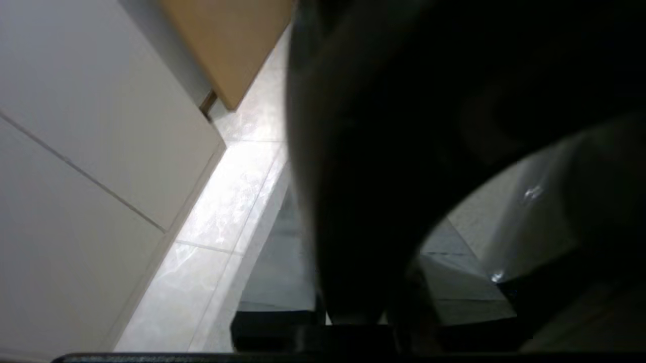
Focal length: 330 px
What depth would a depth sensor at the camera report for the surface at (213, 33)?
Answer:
Approx. 1.72 m.
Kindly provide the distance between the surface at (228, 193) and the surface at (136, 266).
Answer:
Approx. 0.49 m.
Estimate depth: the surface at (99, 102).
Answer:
Approx. 1.13 m.
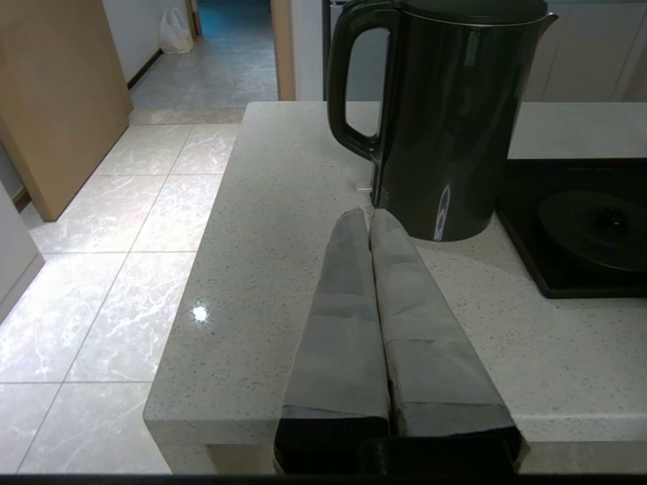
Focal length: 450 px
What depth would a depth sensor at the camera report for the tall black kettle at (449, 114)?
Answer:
Approx. 0.40 m.
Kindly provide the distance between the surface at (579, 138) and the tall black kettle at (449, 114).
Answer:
Approx. 0.40 m.
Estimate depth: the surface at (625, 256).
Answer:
Approx. 0.43 m.
